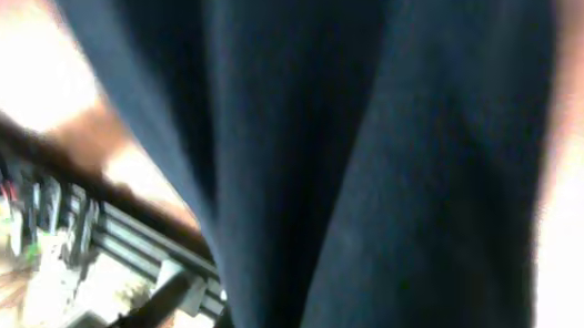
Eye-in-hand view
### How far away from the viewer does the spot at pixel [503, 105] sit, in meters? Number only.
0.232

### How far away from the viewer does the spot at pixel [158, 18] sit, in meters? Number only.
0.244

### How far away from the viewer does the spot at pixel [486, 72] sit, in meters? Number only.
0.226

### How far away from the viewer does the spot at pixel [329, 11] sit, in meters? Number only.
0.232

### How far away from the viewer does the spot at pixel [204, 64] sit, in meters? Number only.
0.235

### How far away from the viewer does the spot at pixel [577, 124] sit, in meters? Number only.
0.232

